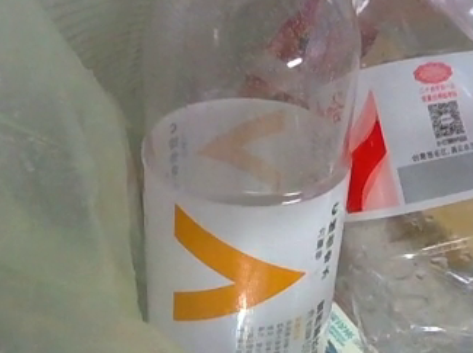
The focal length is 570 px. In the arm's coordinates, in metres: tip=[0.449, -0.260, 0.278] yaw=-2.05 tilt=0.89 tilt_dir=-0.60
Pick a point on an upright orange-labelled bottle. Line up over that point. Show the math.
Upright orange-labelled bottle: at (251, 202)
Spot straight below the gripper: (234, 295)
Gap right in the picture ≈ 0.003 m
Gap up in the picture ≈ 0.025 m
Picture right, in the arm's axes = (cos(yaw), sin(yaw)) = (cos(-2.05), sin(-2.05)) = (-0.461, -0.887)
Picture up, in the arm's axes = (-sin(yaw), cos(yaw)) = (0.887, -0.461)
Move = gap right * picture right + gap up * picture up = 0.003 * (-0.461, -0.887) + 0.025 * (0.887, -0.461) = (0.021, -0.014) m
Target = tip + move = (0.449, -0.260) + (0.021, -0.014) = (0.470, -0.274) m
Distance to move = sqrt(0.021^2 + (-0.014)^2) = 0.025 m
Lined up before the move (within 0.02 m)? 0.025 >= 0.02, so no
